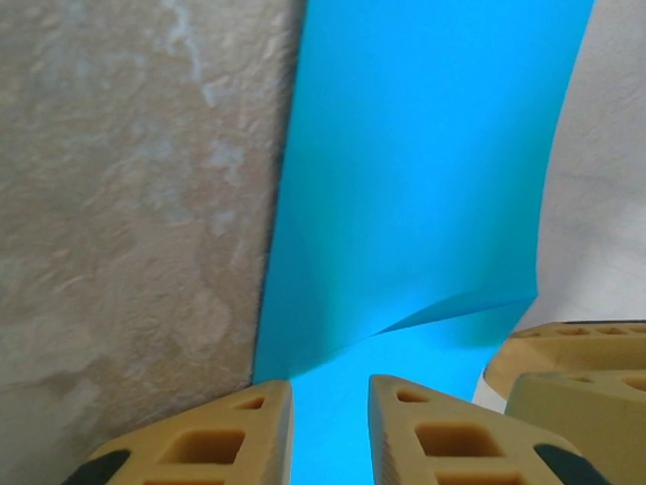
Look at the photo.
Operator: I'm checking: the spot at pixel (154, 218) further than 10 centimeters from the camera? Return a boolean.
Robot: false
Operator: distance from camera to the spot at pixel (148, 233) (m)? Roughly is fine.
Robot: around 0.06 meters
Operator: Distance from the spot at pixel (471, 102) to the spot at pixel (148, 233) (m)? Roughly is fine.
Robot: around 0.08 meters
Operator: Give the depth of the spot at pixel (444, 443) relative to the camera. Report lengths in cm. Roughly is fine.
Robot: around 7 centimeters
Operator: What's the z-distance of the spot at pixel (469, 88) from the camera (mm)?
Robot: around 98 millimeters
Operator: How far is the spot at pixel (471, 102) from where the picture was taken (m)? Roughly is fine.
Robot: around 0.10 meters
